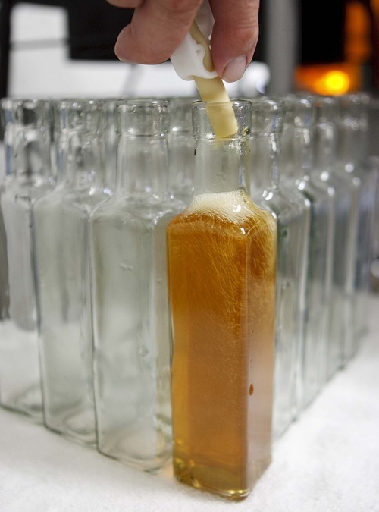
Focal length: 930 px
Comparing pixel column 8, row 252 and the bottle mouth near column 221, row 120, the smaller distance from the camera belongs to the bottle mouth near column 221, row 120.
Along the camera's viewing axis, the glass bottle near column 221, row 314 is 489 mm out.
In camera coordinates, the bottle shoulder near column 225, row 212 has a depth of 481 mm.
Looking through the camera, pixel column 348, row 334 is about 682 mm away.
